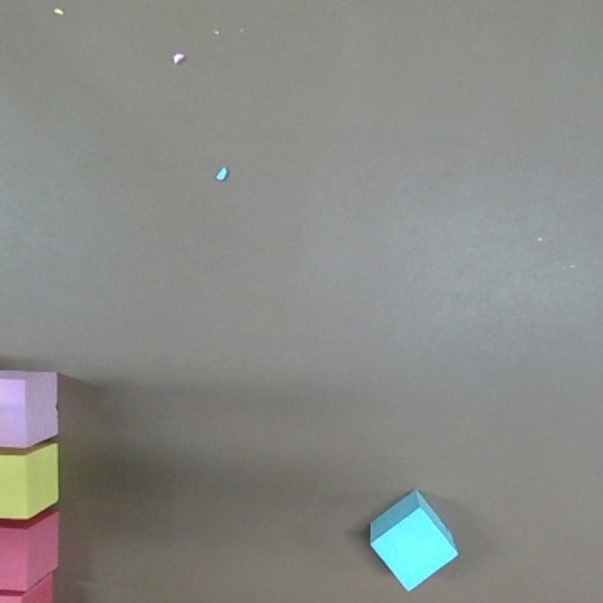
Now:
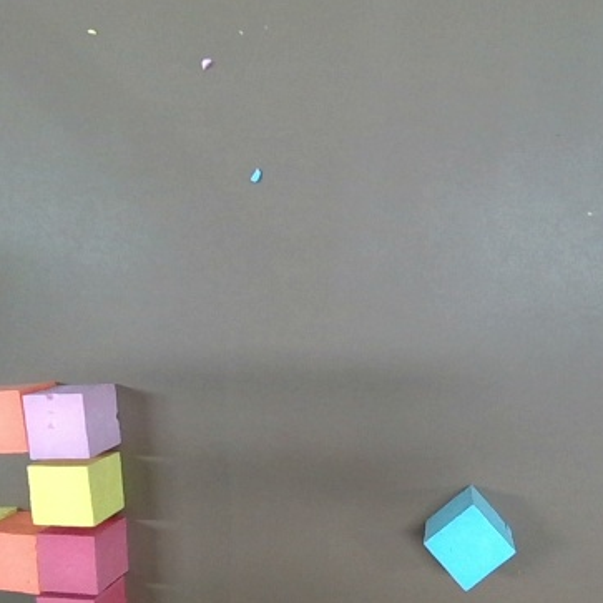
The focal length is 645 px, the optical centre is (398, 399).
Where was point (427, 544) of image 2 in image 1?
[373, 544]
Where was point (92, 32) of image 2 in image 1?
[59, 12]
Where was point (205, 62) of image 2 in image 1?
[177, 57]
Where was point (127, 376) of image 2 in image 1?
[68, 366]
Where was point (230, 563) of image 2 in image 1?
[167, 562]
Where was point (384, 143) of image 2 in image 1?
[351, 155]
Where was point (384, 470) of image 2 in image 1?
[332, 473]
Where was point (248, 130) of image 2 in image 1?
[216, 129]
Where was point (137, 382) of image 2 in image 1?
[78, 373]
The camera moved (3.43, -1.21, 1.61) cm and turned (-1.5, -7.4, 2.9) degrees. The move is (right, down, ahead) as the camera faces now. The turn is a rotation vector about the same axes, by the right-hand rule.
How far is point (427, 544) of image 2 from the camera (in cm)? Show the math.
In image 1: (373, 544)
Lens distortion: small
Corrected for the turn = (373, 544) rotated by (1.5, 7.4, -2.9) degrees = (463, 526)
Disparity in x = 463 − 427 = 36 px
Pixels from centre = 463 − 398 = 65 px
Depth = (focal length × move right − pixels from centre × move ahead) ÷ disparity = (645 × 3.43 − 65 × 1.61) ÷ 36 = (2212.35 − 104.65) ÷ 36 = 2107.7 ÷ 36 = 58.5 cm
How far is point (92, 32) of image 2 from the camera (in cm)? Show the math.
In image 1: (59, 12)
Lens distortion: small
Corrected for the turn = (59, 12) rotated by (1.5, 7.4, -2.9) degrees = (137, 27)
Disparity in x = 137 − 92 = 45 px
Pixels from centre = 137 − 398 = -261 px
Depth = (focal length × move right − pixels from centre × move ahead) ÷ disparity = (645 × 3.43 − (-261) × 1.61) ÷ 45 = (2212.35 − (-420.21)) ÷ 45 = 2632.56 ÷ 45 = 58.5 cm
